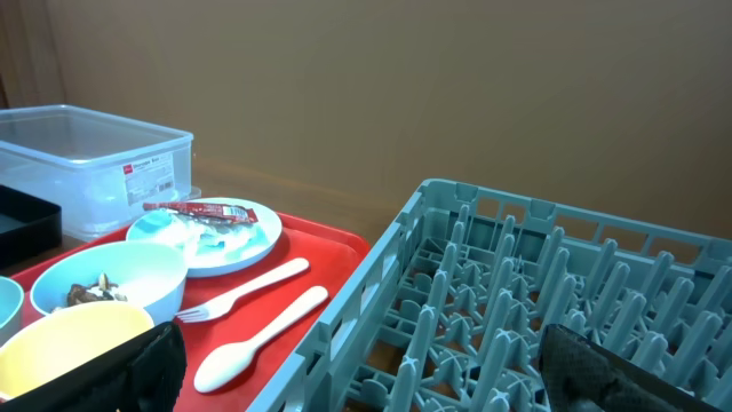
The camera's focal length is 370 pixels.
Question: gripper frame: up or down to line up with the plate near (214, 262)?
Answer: down

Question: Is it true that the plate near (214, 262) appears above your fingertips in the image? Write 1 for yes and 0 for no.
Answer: 1

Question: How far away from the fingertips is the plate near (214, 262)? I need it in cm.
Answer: 36.9

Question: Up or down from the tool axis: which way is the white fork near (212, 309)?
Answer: down

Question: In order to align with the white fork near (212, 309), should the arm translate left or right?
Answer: left

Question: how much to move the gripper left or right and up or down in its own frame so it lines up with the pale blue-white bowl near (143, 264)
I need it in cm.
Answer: left by 22.8; down by 14.3

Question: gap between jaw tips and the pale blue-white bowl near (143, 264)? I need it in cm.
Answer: 36.5

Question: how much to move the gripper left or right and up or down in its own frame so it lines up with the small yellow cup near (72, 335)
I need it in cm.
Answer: left by 18.7; down by 10.3

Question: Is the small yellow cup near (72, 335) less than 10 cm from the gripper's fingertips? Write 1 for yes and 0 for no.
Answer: 0

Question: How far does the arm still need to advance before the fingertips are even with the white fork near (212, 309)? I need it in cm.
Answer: 21.2

